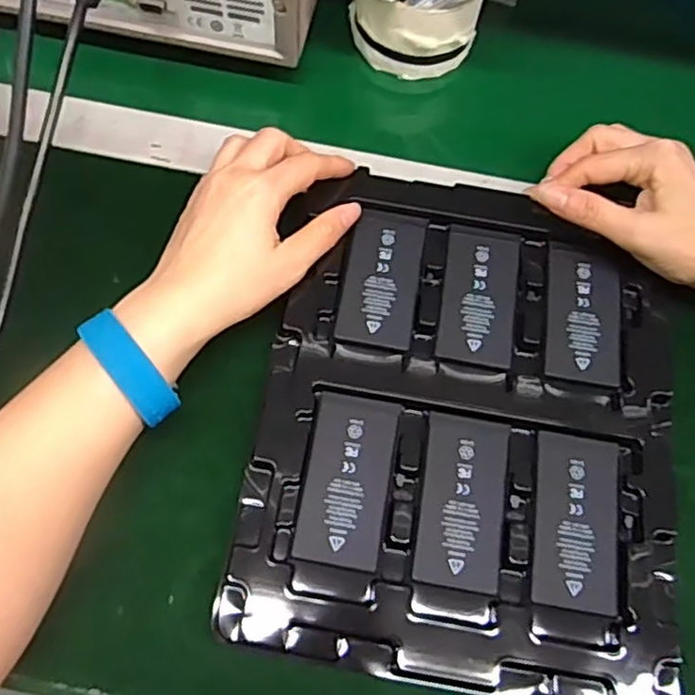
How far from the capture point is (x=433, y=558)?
34.3cm

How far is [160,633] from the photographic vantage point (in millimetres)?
330

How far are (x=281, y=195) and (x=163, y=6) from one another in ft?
0.541

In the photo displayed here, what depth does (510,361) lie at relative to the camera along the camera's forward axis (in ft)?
1.262

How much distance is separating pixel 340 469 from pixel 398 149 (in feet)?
0.944

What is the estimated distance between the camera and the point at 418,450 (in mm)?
362

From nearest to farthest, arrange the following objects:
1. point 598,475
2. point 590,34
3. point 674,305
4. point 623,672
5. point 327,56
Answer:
point 623,672
point 598,475
point 674,305
point 327,56
point 590,34

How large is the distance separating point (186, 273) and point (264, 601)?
6.59 inches

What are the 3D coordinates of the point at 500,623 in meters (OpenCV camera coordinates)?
(0.074, 0.133, 0.333)

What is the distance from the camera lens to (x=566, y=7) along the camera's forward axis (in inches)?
23.72

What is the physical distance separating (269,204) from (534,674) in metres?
0.265

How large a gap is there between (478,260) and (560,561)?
6.78 inches

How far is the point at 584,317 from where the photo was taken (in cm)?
39.8

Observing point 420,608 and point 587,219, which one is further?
point 587,219

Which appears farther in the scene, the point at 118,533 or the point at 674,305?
the point at 674,305

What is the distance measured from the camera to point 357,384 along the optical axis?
373 mm

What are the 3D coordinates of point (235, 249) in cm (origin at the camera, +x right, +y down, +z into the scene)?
(-5.7, -5.0, 35.1)

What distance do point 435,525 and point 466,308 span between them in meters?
0.124

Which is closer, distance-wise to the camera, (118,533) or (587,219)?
(118,533)

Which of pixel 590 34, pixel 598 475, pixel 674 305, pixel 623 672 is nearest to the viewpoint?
pixel 623 672

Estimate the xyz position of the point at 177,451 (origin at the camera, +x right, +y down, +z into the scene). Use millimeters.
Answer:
(-89, 54, 357)

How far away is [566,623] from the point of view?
0.334 meters

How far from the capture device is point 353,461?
14.06 inches
